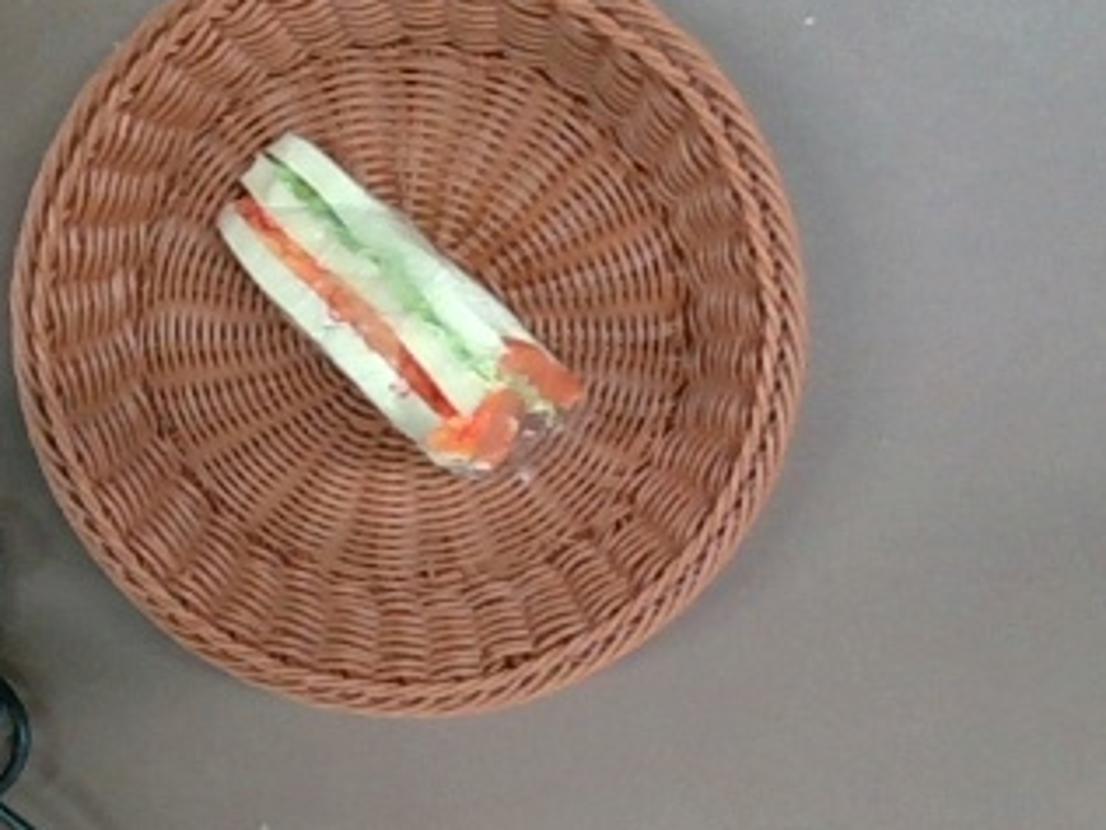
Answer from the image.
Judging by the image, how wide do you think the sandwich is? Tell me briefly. Probably around 4.9 cm.
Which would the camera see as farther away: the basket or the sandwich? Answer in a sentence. The basket sits farther back.
